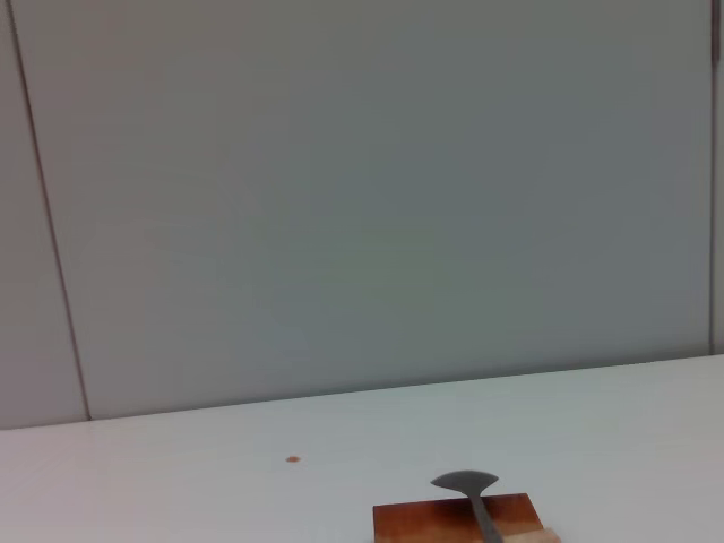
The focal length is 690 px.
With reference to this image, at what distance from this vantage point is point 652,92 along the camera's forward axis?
0.409 m

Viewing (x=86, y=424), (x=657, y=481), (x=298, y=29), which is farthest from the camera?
(x=86, y=424)

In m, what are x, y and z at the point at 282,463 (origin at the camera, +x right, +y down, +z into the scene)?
(-0.037, 0.098, 0.358)

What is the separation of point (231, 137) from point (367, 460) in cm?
19.9

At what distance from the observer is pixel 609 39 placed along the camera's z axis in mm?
400

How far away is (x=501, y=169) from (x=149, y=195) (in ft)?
0.691

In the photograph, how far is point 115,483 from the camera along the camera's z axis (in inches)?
14.02

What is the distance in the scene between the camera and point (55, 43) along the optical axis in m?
0.388

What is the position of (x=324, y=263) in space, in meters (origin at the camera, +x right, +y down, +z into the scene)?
(-0.019, -0.007, 0.425)

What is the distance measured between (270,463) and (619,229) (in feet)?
0.826

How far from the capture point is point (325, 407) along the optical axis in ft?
1.392

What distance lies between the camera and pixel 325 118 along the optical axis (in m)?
0.404

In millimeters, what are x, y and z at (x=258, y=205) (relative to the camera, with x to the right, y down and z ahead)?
(-58, -42, 415)

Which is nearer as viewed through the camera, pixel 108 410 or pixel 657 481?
pixel 657 481

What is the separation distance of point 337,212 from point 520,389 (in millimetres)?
155

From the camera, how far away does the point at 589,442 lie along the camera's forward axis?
343 millimetres

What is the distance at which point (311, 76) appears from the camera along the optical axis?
39.8cm

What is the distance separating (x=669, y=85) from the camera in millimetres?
408

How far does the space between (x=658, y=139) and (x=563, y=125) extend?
0.192 feet

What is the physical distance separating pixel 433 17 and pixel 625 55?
0.373 ft

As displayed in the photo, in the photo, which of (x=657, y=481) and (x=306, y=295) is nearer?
(x=657, y=481)

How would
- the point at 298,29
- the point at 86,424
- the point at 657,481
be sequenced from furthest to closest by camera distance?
the point at 86,424
the point at 298,29
the point at 657,481

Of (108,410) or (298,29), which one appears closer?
(298,29)
